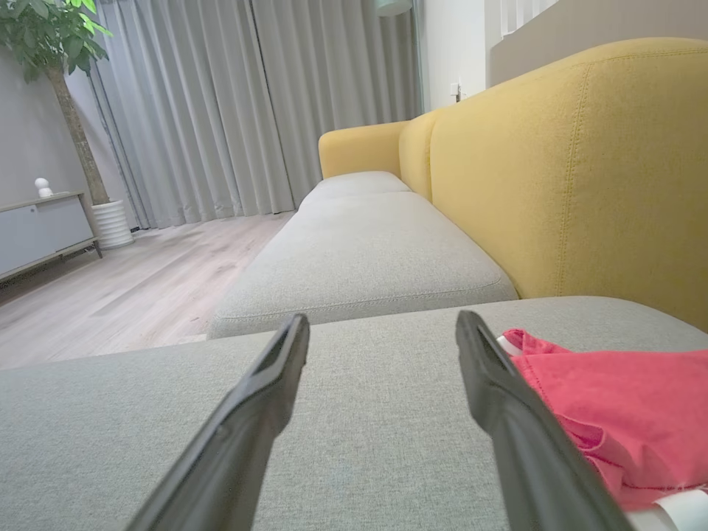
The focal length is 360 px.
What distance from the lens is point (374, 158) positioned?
272.6cm

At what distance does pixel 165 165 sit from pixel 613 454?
4.13 m

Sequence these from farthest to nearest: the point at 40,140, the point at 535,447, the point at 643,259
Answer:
the point at 40,140 > the point at 643,259 > the point at 535,447

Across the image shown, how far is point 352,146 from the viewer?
274.0cm

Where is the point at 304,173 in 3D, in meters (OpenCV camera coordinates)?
(-0.480, -0.891, 3.667)

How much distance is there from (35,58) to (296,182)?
2081 mm

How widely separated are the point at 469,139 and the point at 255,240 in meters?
2.02

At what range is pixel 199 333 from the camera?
1.33 m

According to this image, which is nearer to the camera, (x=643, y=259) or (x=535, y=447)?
(x=535, y=447)

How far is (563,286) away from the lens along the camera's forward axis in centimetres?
55.5

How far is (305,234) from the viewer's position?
3.104 ft

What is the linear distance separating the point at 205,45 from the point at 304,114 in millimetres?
995

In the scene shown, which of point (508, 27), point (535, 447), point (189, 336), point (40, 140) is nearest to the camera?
point (535, 447)

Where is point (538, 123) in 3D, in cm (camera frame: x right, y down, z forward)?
(28.6, -22.1, 56.1)

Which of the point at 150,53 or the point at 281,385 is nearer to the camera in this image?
the point at 281,385

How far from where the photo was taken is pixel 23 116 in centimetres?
270.3

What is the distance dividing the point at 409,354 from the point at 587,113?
1.363ft

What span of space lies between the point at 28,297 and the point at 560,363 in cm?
273.4

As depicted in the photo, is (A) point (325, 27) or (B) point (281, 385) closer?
(B) point (281, 385)

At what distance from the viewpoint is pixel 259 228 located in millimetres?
3034

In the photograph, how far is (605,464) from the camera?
0.533 feet

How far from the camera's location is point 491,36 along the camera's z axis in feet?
5.15

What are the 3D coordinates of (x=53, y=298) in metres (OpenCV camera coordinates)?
(-1.623, 0.179, 2.013)
